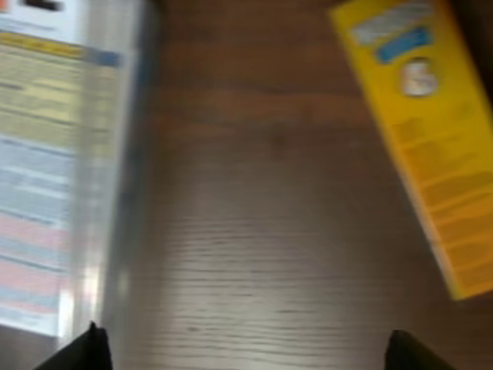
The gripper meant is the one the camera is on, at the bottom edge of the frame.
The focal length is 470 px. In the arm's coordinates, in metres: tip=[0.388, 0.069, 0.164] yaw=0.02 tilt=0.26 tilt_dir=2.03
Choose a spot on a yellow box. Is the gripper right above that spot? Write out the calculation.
Yellow box: at (396, 25)
Where the gripper would land: (283, 198)
Offset right in the image ≈ 0.047 m
Offset up in the image ≈ 0.085 m
Image right, in the arm's axes = (cos(yaw), sin(yaw)) = (cos(0.02), sin(0.02)) = (1.000, 0.020)
Image up, in the arm's axes = (-sin(yaw), cos(yaw)) = (-0.020, 1.000)
Move = offset right * image right + offset up * image up = 0.047 * (1.000, 0.020) + 0.085 * (-0.020, 1.000) = (0.045, 0.086) m
Goal = tip + move = (0.388, 0.069) + (0.045, 0.086) = (0.433, 0.155) m
Length of the move = sqrt(0.045^2 + 0.086^2) = 0.097 m
Lined up (within 0.02 m)? 0.097 >= 0.02, so no
